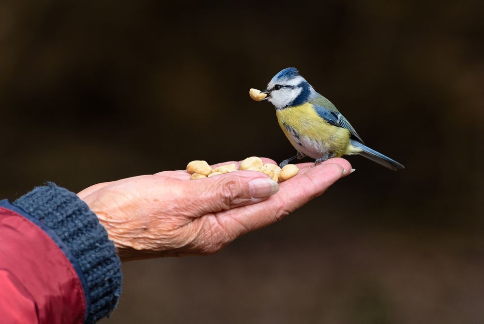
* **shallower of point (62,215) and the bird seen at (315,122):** point (62,215)
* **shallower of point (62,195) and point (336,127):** point (62,195)
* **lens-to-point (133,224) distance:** 384 millimetres
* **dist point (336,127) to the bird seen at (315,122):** 17 millimetres
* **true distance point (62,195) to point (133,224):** 48 millimetres
